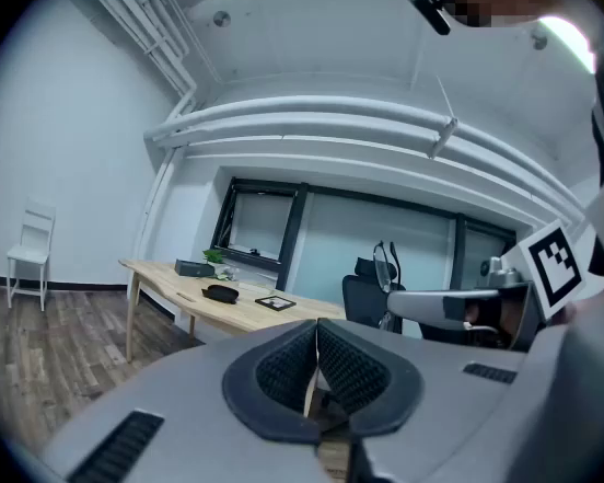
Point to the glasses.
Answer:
[386,264]

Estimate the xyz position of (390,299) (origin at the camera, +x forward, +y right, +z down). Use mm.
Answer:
(144, 86, 58)

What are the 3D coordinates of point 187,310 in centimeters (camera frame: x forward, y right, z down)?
(57.4, -46.5, 27.5)

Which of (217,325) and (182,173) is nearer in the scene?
(217,325)

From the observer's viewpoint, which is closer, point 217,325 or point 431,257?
point 217,325

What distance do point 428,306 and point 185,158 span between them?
9.006 ft

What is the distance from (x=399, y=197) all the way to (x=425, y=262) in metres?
0.692

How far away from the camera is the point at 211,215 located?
1.748m

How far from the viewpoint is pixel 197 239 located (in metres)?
1.617

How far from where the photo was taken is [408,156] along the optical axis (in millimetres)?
1115

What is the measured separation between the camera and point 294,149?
1.463m

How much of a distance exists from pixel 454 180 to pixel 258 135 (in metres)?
1.837

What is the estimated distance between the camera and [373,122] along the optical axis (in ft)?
3.262

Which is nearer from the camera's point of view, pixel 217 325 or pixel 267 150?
pixel 217 325

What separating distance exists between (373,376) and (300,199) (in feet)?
5.597

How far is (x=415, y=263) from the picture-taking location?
4.560 ft

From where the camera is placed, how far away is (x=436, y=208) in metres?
1.361

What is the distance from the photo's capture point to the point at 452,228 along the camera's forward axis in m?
1.332
